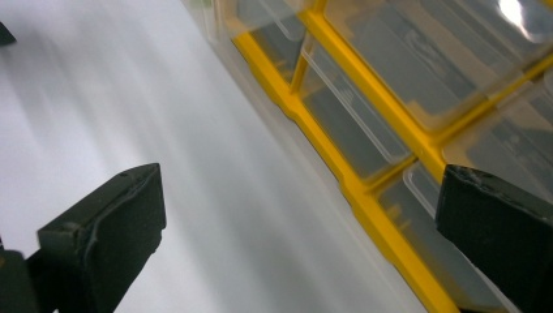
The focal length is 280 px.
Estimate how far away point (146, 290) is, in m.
0.223
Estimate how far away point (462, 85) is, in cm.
14.3
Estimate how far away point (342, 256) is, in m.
0.254
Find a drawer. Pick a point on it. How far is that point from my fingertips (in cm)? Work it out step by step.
Where the fingertips would meet: pixel (298, 172), depth ≈ 11.2 cm
Drawer: pixel (382, 146), depth ≈ 19.6 cm
Ahead = object depth - fingertip depth = 19.6 - 11.2 = 8.4 cm
Right of the fingertips ≈ 6.5 cm
Down from the fingertips ≈ -1.3 cm
Total distance = √(ahead² + right² + down²) = √(8.4² + 6.5² + (-1.3)²) = 10.7 cm
